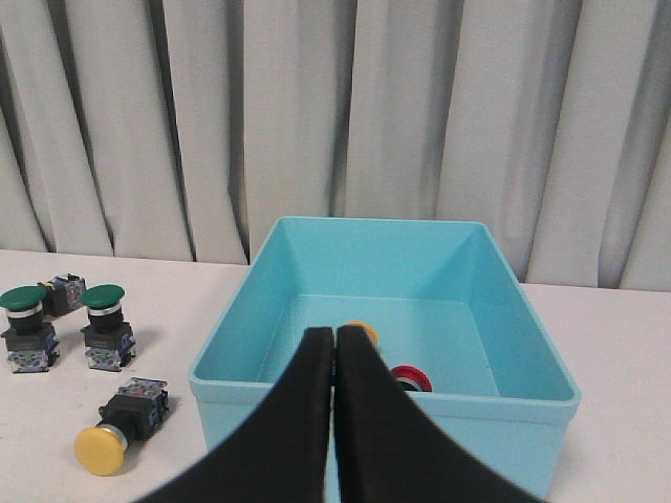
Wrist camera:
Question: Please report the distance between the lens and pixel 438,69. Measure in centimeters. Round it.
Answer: 58 centimetres

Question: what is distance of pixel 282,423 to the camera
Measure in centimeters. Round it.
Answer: 7 centimetres

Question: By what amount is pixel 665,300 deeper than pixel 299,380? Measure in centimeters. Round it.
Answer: 55 centimetres

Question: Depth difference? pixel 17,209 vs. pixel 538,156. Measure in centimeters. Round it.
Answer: 11 centimetres

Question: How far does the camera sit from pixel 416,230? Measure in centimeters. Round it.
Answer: 59 centimetres

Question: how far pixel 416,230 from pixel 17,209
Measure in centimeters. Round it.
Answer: 55 centimetres

